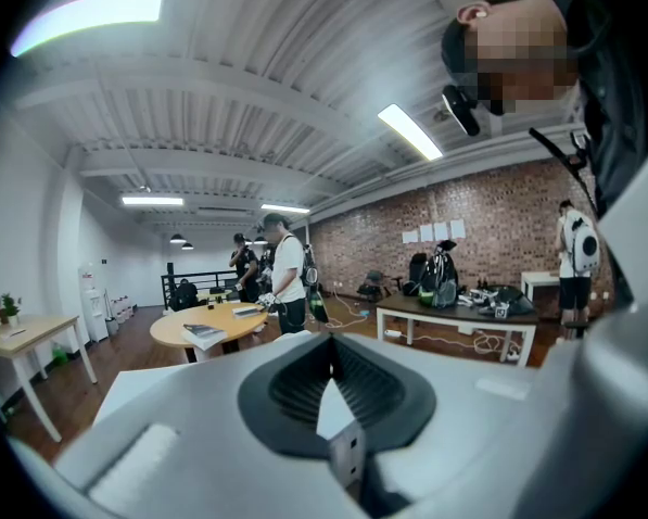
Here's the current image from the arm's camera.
Please report the distance between the lens and the point at (x=270, y=123). I need it in metres. Measured from the camera, the point at (x=270, y=123) is 1.58 m away.
The point at (x=464, y=233) and the point at (x=388, y=278): which of them is farther from the lens? Of the pair the point at (x=464, y=233) and the point at (x=388, y=278), the one farther out is the point at (x=388, y=278).
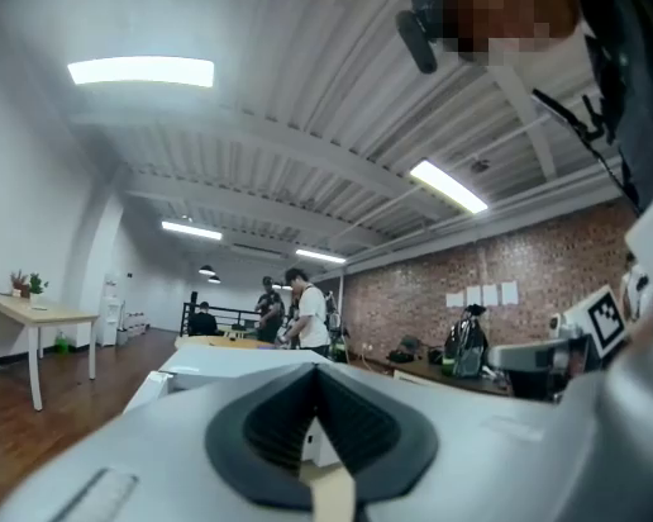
Please report the distance between the lens and the point at (x=318, y=170). I need it in metres. Measured from the camera, the point at (x=318, y=170) is 2.29 m away.
The point at (x=411, y=275) and the point at (x=362, y=198): which of them is farther from the lens? Of the pair the point at (x=411, y=275) and the point at (x=362, y=198), the one farther out is the point at (x=411, y=275).
